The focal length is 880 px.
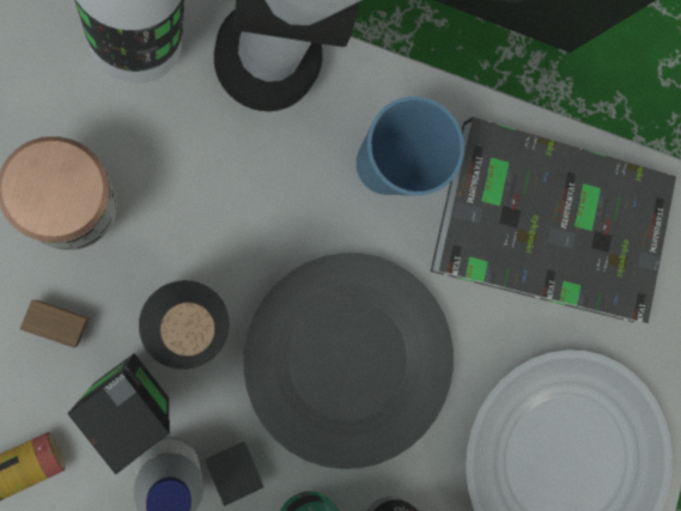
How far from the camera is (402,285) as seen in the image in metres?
0.758

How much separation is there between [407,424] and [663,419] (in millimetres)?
240

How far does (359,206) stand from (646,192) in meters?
0.263

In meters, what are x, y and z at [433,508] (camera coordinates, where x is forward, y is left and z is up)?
(0.767, -0.081, -0.219)

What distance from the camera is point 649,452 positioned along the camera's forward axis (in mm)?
795

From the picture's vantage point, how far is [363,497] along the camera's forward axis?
755 millimetres

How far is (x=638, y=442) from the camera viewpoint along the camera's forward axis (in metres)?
0.796

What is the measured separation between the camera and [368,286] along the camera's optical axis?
755 millimetres

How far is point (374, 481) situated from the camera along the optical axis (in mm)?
758

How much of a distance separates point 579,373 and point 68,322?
43.8 cm

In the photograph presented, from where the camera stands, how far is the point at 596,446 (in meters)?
0.794

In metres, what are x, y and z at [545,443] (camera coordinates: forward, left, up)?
(0.785, -0.183, -0.168)

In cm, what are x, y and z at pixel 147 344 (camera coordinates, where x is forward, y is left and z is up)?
(58.4, 12.6, -5.8)

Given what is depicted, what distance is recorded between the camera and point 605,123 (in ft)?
4.867

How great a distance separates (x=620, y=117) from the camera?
4.887 ft
